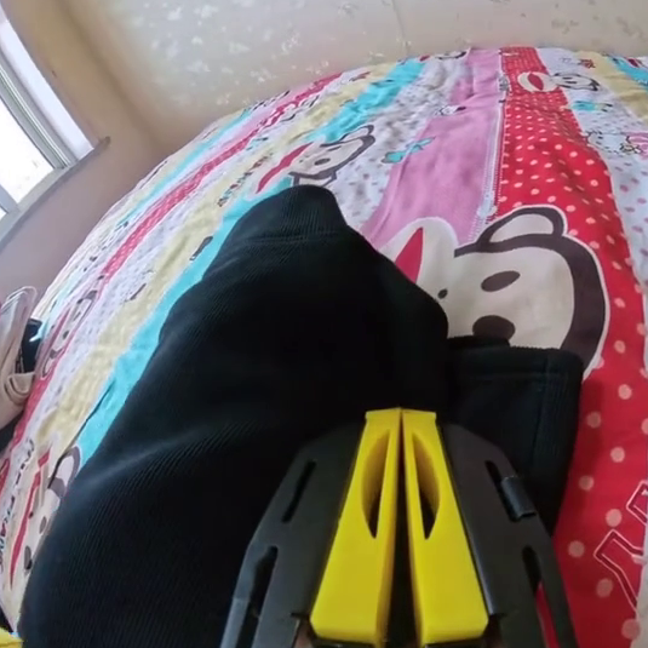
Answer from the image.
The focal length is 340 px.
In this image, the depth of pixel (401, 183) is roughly 0.362 m.
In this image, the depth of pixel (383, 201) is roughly 0.349 m.
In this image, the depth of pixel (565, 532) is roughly 0.093 m.
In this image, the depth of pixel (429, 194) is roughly 0.323 m.
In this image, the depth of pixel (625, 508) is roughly 0.087 m.
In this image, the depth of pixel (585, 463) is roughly 0.108 m.
